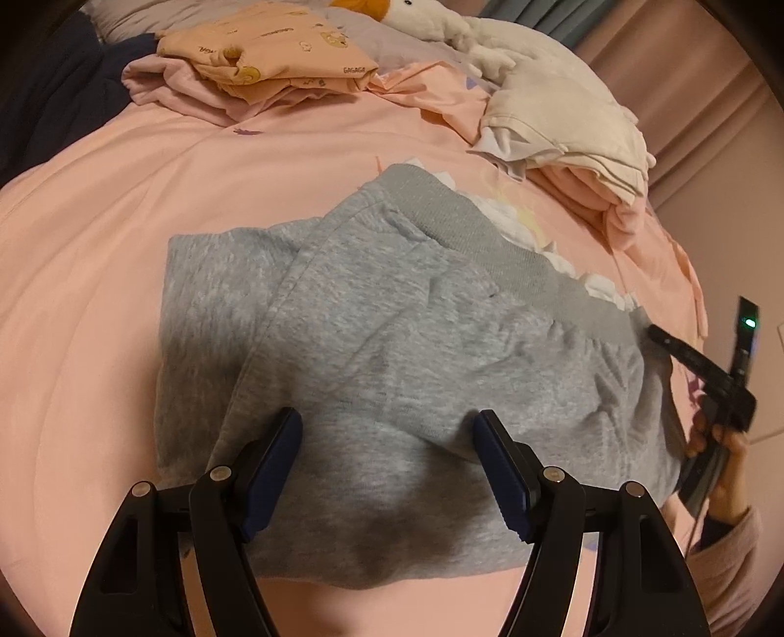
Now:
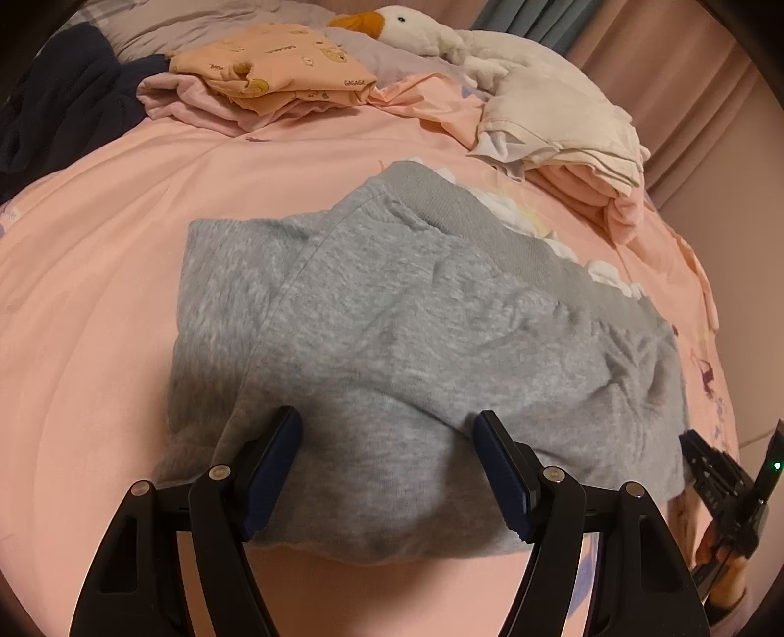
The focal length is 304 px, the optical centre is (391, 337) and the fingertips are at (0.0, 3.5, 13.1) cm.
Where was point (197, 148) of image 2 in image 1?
[181, 141]
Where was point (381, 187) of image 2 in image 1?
[378, 194]
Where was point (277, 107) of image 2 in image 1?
[269, 95]
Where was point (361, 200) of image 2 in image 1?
[356, 208]
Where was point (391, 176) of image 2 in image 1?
[389, 180]
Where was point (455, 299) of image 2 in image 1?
[450, 321]
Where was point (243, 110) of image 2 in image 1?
[233, 98]
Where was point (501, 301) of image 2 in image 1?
[497, 324]
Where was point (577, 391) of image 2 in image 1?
[567, 417]
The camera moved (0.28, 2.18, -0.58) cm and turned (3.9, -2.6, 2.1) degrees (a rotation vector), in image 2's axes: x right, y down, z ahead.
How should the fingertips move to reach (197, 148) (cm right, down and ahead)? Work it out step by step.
Match in image 1: (181, 141)
Lens distortion: large, but it has little effect on this depth
Corrected for the turn = (181, 141) rotated by (-3.9, 2.6, -2.1) degrees = (202, 181)
Shift in y = 181 - 148 = 33 px
Pixels from centre = 181 - 337 = -156 px
Depth = (focal length * move down - pixels from centre * move ahead) / shift = (304 * 2.18 - (-156) * (-0.58)) / 33 = (662.72 - 90.48) / 33 = 572.24 / 33 = 17.3 cm
Right of the camera ≈ -15.8 cm
Down from the camera ≈ -15.4 cm
From the fingertips = (right, down, depth) - fingertips = (-15.8, -15.4, 17.3) - (0.0, 3.5, 13.1) = (-15.8, -18.9, 4.2) cm
Between the fingers? no
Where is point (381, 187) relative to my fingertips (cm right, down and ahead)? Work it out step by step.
Match in image 1: (378, 194)
Lens distortion: too large to triangulate
Estimated depth ≈ 16.6 cm
Right of the camera ≈ -0.6 cm
Down from the camera ≈ -8.9 cm
From the fingertips = (right, down, depth) - fingertips = (-0.6, -8.9, 16.6) - (0.0, 3.5, 13.1) = (-0.6, -12.4, 3.5) cm
Between the fingers? no
